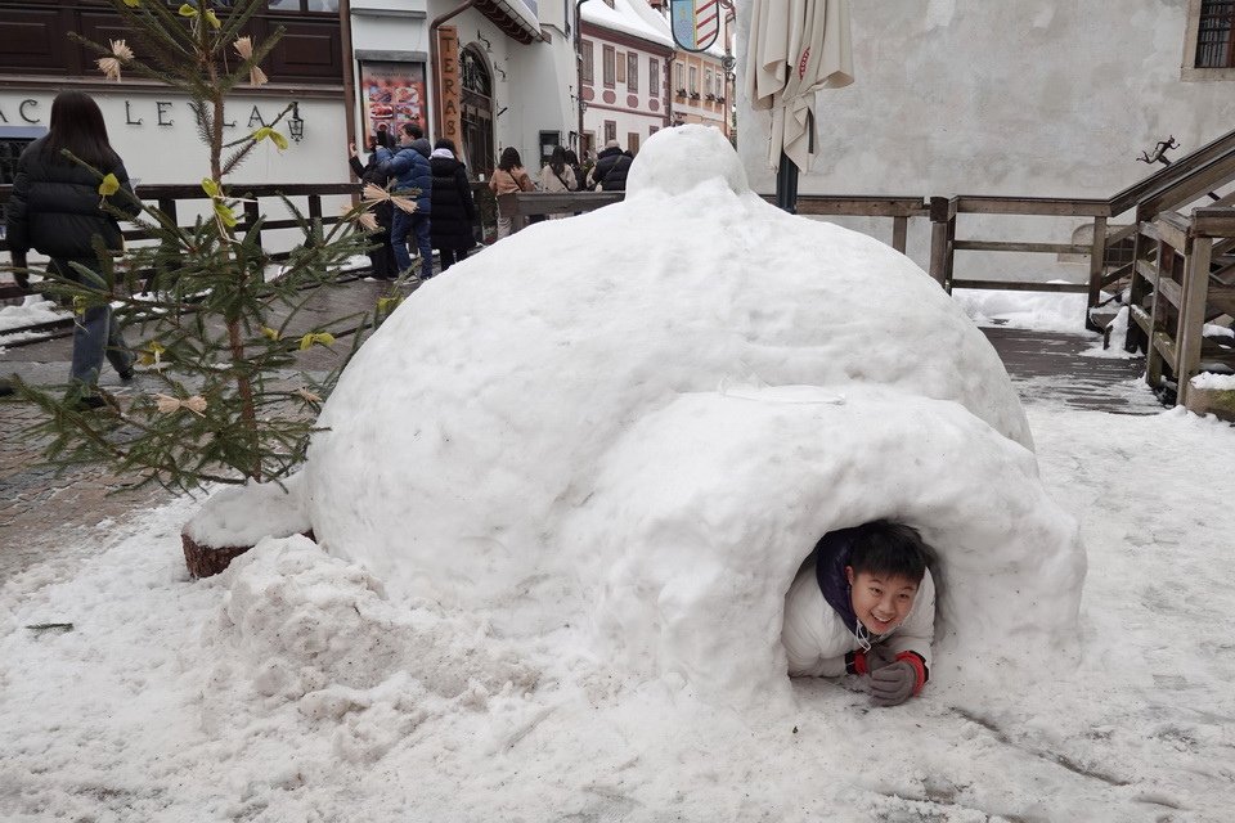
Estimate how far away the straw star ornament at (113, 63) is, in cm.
332.2
